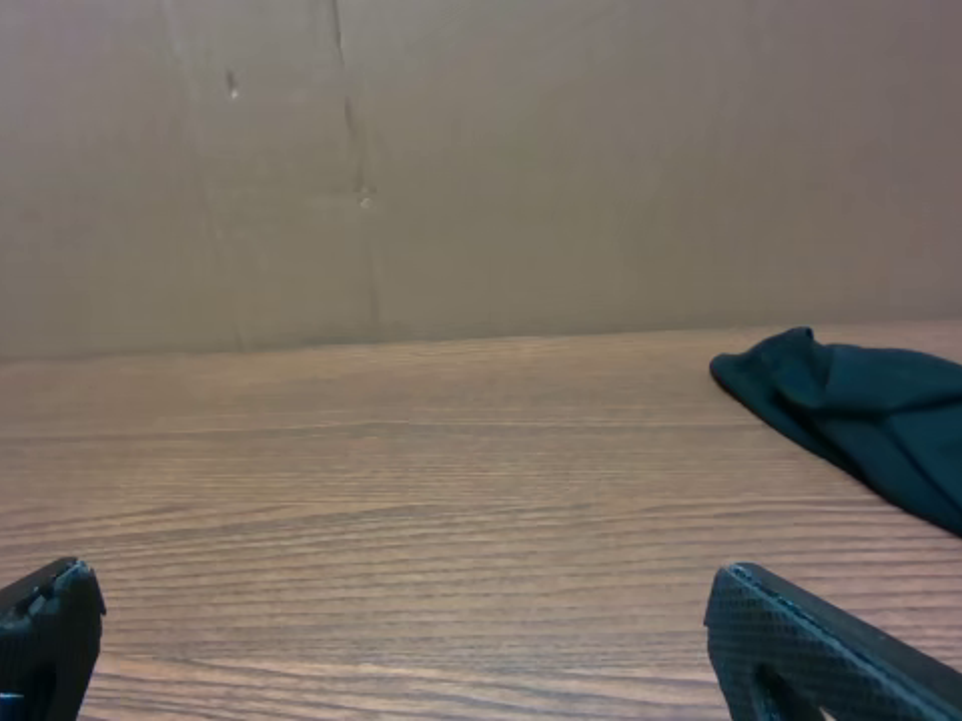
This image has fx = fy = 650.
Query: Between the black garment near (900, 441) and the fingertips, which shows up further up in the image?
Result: the black garment near (900, 441)
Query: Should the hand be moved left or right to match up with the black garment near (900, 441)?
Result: right
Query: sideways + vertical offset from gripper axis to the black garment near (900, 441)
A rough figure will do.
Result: right by 0.29 metres, down by 0.13 metres
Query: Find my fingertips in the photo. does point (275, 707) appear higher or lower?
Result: lower
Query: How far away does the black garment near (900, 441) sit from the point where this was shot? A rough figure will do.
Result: about 0.37 metres
